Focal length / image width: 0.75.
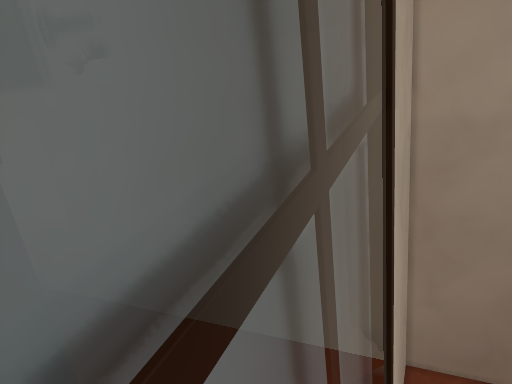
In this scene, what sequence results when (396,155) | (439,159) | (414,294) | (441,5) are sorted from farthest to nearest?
(414,294) > (439,159) > (441,5) > (396,155)

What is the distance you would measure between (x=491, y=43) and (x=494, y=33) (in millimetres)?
46

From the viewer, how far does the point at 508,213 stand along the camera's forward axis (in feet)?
7.296

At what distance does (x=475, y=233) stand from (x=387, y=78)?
194.8 cm

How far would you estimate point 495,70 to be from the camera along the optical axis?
1.988m

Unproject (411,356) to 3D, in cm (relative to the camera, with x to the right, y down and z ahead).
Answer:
(112.8, 119.3, 286.5)

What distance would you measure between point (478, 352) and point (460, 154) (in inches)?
54.84

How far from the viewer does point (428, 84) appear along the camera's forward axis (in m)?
2.135

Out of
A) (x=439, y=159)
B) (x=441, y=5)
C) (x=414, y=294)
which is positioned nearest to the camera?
(x=441, y=5)

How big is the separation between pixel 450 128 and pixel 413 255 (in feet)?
2.792

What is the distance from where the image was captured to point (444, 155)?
2.242 m

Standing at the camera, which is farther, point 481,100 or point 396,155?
point 481,100

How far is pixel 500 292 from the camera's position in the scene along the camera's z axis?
2.417 metres

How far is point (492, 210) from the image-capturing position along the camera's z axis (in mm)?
2252

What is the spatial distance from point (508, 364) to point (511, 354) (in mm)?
88

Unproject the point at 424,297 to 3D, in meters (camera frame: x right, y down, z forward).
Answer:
(1.126, 0.705, 2.639)

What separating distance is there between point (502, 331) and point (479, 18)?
1.889 metres

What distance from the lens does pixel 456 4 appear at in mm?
1948

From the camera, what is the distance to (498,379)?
8.704 feet

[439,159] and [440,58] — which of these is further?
[439,159]

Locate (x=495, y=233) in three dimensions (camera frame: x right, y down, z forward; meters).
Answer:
(1.391, 0.241, 2.294)

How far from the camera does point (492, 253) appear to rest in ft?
7.696

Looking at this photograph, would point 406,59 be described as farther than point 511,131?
No
